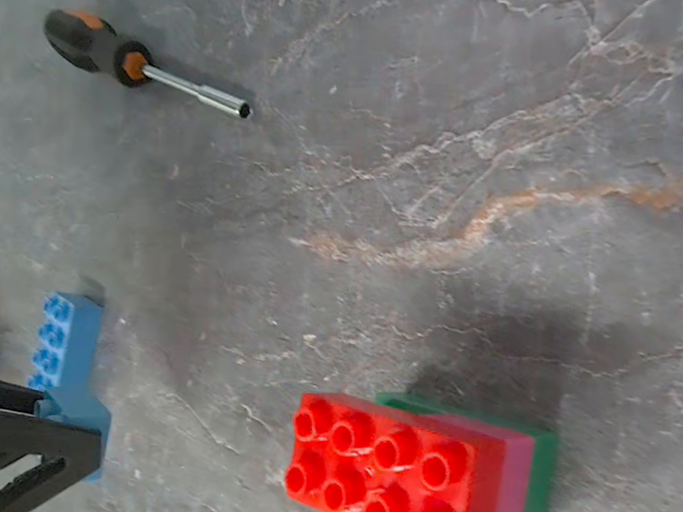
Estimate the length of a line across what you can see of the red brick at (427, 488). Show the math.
Real size ≈ 7.3 cm
Edges: (290, 463), (526, 507)
Size in the image = √((526 − 290)² + (507 − 463)²) = 240 px
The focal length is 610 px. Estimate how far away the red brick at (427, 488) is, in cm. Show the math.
Distance from the camera = focal length × real size ÷ size in the image = 610 × 7.3 ÷ 240 = 18.6 cm
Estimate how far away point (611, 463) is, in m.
0.193
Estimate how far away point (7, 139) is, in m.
0.510
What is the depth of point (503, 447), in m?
0.174
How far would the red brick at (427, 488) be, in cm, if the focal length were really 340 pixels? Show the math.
Distance from the camera = focal length × real size ÷ size in the image = 340 × 7.3 ÷ 240 = 10.3 cm
